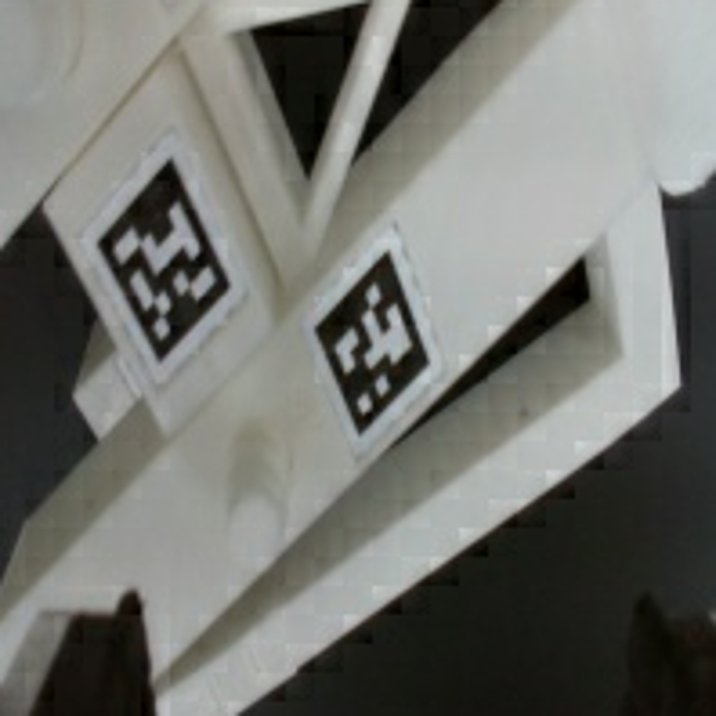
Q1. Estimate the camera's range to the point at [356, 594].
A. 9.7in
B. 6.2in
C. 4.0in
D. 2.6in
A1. A

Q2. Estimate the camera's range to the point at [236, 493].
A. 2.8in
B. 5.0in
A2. B

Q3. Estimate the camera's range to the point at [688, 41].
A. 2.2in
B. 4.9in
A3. B

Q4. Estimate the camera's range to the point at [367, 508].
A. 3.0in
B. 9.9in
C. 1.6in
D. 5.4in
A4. B

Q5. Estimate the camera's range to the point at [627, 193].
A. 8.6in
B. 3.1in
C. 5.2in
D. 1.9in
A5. C

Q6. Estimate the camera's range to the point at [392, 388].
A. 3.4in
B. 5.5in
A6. B

